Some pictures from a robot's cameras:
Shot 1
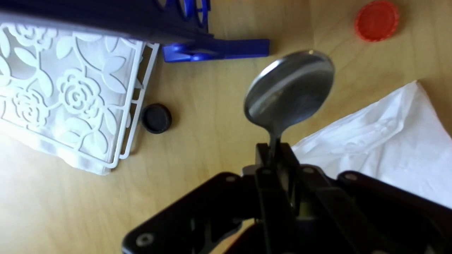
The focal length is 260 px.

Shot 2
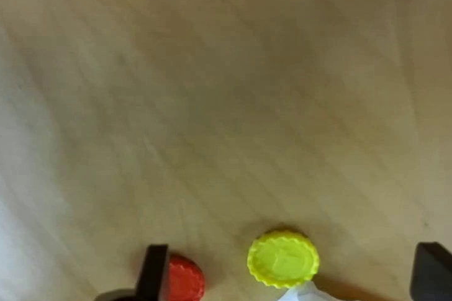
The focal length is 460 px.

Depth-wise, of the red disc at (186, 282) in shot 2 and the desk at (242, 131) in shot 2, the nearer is the desk.
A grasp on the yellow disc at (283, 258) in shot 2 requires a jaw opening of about 1.3 in.
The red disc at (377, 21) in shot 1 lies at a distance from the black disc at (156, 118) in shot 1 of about 8.7 in.
